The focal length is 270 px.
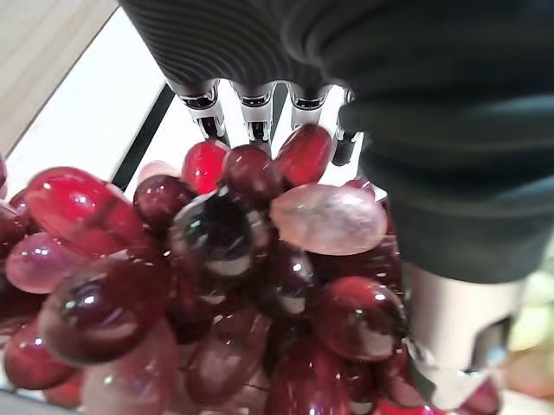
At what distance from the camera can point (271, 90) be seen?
12.6 cm

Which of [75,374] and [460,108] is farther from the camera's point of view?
[75,374]

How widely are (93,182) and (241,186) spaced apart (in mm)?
43

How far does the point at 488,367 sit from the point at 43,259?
12.3cm

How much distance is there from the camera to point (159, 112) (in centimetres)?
19.0

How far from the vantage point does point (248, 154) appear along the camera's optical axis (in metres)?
0.088

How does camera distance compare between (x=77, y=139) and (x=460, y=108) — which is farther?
(x=77, y=139)

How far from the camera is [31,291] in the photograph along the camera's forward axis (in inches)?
3.23

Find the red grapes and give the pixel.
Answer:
(226, 258)

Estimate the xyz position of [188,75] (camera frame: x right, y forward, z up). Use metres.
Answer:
(-0.031, 0.090, 0.049)

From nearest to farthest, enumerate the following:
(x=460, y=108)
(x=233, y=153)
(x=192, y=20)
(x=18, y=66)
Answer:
(x=460, y=108), (x=192, y=20), (x=233, y=153), (x=18, y=66)

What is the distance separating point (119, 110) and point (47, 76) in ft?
0.131

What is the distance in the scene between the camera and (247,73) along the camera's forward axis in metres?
0.085

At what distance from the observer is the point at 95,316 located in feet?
0.202

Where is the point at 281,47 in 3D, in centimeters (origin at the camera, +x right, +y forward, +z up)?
(0.0, 7.0, 4.6)

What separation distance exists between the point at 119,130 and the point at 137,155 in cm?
2.2

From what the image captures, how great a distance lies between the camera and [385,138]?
0.182ft

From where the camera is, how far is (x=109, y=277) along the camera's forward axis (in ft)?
0.216
